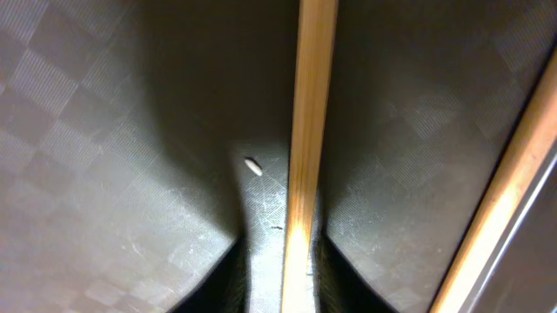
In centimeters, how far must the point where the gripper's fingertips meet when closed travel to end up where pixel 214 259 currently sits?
2.2

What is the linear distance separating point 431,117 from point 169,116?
68 mm

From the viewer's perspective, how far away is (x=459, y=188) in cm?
8.4

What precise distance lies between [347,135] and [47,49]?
2.98 inches

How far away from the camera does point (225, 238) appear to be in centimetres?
9.4

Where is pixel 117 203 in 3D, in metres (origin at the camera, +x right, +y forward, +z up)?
(-0.049, 0.087, -0.015)

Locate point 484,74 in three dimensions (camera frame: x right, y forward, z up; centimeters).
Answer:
(5.0, 6.8, 2.0)

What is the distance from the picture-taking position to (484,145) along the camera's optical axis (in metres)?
0.08

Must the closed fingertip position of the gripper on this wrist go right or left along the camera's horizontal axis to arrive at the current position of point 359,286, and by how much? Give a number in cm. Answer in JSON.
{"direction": "right", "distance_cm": 1.8}

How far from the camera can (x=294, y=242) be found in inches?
3.60

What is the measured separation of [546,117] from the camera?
0.07m

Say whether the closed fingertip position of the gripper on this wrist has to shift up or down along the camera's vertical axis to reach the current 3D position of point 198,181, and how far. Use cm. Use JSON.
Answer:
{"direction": "up", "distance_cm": 2.7}

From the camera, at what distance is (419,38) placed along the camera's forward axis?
64 millimetres

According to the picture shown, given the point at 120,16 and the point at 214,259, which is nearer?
the point at 120,16

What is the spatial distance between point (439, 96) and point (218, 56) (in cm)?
5.5

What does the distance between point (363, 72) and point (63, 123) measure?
0.256 ft

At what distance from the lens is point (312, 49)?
6.4 centimetres

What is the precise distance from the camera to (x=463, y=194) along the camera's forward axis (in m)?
0.09

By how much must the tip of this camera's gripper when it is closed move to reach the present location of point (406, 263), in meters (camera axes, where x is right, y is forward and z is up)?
(0.047, 0.005, -0.004)

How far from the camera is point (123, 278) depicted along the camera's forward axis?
0.10m

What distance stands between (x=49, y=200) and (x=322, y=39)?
0.09 meters

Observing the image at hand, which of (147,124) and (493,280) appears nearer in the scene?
(147,124)

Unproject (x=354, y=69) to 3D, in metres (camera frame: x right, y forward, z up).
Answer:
(0.019, 0.067, 0.020)

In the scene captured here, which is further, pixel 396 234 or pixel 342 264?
pixel 396 234
